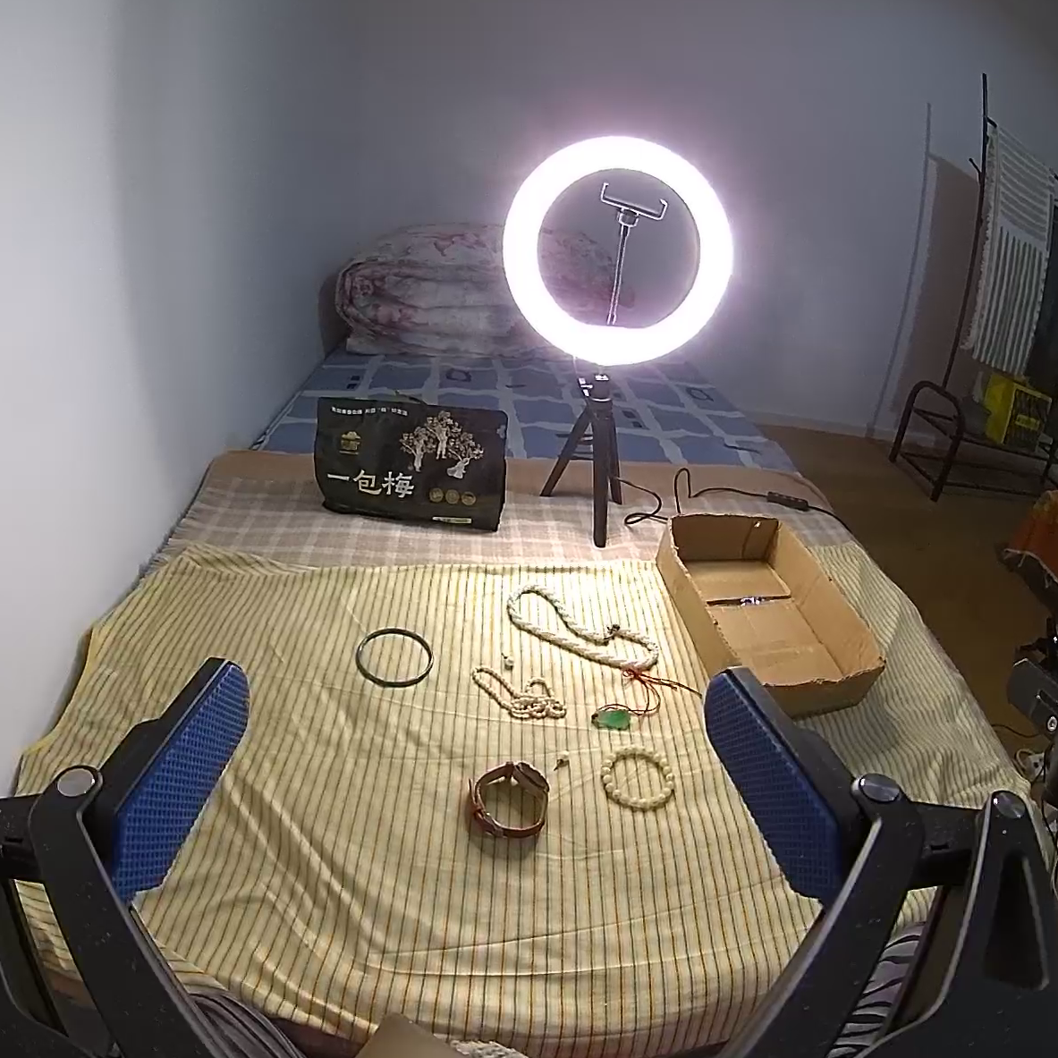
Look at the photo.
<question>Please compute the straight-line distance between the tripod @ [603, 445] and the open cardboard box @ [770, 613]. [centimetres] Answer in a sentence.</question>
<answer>The tripod @ [603, 445] and the open cardboard box @ [770, 613] are 28.4 centimetres apart.</answer>
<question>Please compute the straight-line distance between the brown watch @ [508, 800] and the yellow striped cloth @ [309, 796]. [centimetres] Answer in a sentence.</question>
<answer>The brown watch @ [508, 800] and the yellow striped cloth @ [309, 796] are 15.1 centimetres apart.</answer>
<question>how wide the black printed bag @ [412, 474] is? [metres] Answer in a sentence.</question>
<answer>The width across the black printed bag @ [412, 474] works out to 0.148 metres.</answer>
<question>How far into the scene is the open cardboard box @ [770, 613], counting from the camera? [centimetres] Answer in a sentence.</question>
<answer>The open cardboard box @ [770, 613] lies at roughly 54.8 centimetres from the camera.</answer>
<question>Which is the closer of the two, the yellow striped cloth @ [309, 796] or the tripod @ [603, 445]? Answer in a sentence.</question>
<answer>Looking at the yellow striped cloth @ [309, 796] and the tripod @ [603, 445], the camera sits closer to the yellow striped cloth.</answer>
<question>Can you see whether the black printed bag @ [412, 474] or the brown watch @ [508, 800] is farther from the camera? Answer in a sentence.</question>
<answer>Of the two, the black printed bag @ [412, 474] and the brown watch @ [508, 800], the farther is the black printed bag.</answer>
